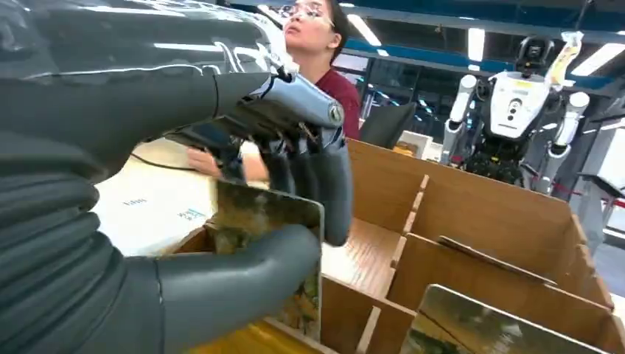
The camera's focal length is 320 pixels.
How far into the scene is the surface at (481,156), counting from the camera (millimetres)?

1824 mm.

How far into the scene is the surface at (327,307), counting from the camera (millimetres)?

145 mm.

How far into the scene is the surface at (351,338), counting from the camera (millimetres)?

142 mm.

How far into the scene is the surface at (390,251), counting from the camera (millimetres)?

227 mm.

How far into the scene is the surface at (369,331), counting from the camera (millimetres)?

123 mm.

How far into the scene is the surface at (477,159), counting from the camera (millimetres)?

1823 mm.

